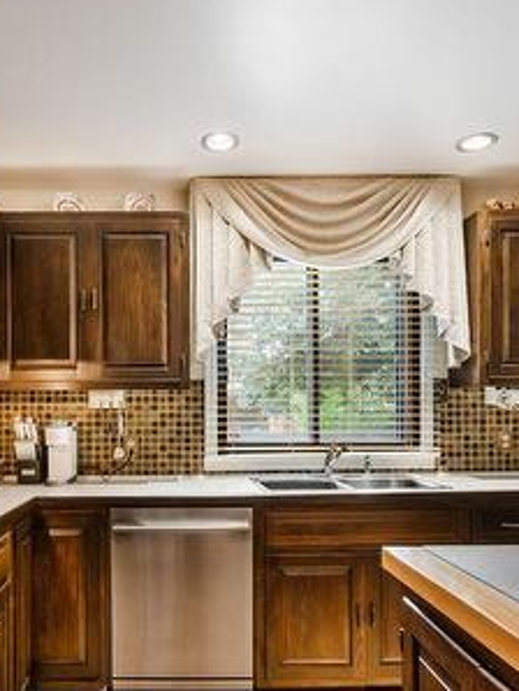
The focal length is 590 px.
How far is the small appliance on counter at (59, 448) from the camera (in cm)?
296.1
